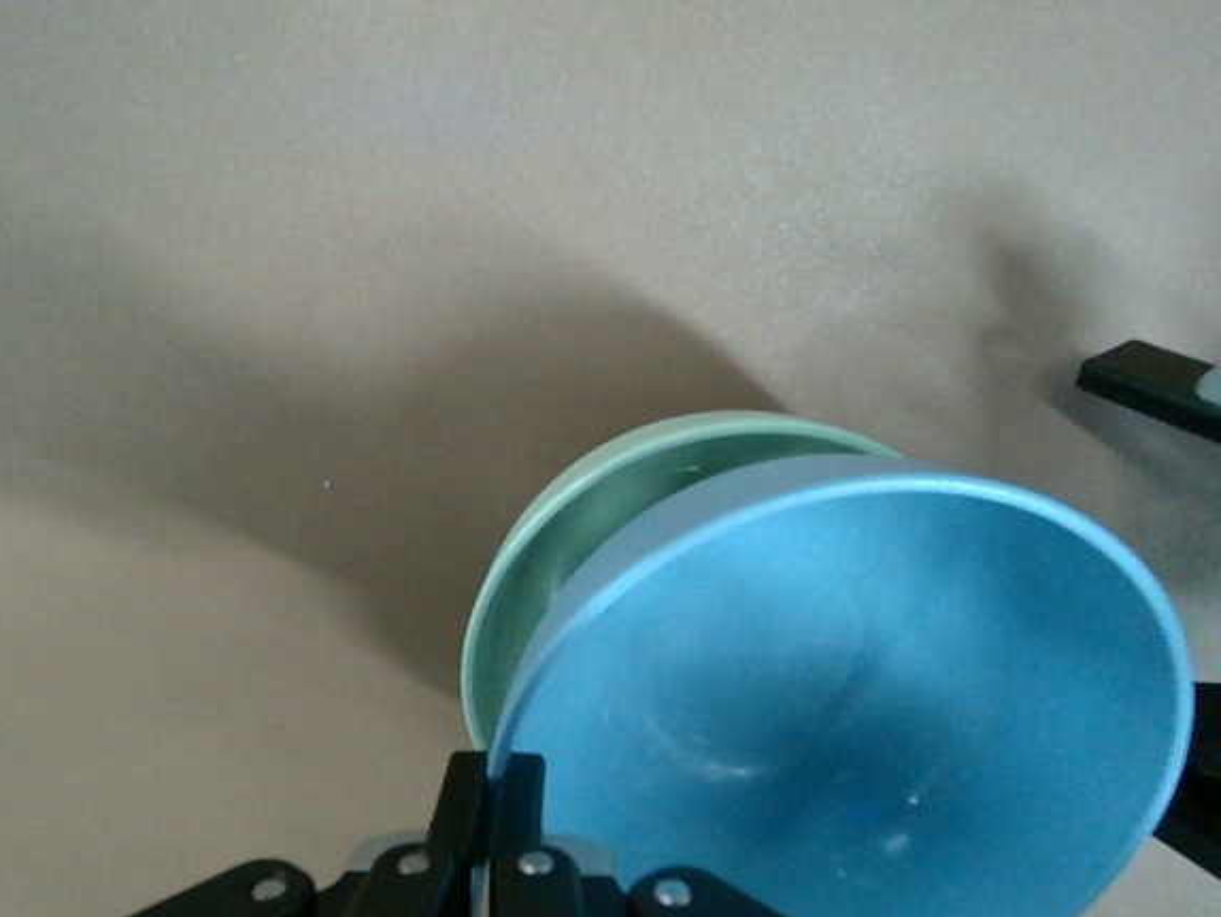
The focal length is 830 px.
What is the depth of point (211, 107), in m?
0.19
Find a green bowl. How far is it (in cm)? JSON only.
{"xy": [651, 462], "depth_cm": 21.0}
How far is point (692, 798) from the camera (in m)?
0.21
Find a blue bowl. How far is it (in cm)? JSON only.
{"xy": [873, 690], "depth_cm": 20.1}
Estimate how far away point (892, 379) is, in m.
0.23
